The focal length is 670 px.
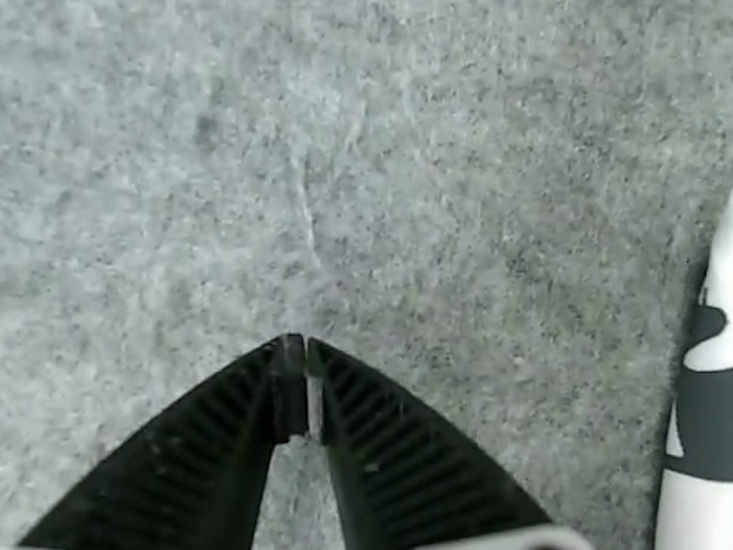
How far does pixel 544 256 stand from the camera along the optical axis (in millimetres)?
151

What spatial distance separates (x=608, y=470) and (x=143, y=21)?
0.455ft

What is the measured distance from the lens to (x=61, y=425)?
135 mm

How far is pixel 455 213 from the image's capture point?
0.147 m

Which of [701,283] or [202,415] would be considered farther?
[701,283]

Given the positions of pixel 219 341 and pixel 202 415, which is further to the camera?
pixel 219 341

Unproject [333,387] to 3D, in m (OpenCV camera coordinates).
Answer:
(-0.006, 0.019, 0.114)

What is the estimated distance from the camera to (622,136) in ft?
0.502

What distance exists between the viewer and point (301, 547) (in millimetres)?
143

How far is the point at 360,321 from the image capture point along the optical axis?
0.474ft

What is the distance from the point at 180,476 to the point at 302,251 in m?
0.061

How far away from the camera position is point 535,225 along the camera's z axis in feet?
0.493

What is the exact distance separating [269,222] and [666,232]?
89 millimetres

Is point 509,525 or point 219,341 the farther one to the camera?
point 219,341

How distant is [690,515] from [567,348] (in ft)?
0.133

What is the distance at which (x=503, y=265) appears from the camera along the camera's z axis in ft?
0.490

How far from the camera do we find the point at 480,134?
0.485 ft

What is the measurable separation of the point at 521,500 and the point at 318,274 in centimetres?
6.8

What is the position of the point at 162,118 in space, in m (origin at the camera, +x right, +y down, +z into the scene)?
(-0.042, -0.032, 0.137)

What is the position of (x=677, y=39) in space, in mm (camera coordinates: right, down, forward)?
(70, -53, 154)
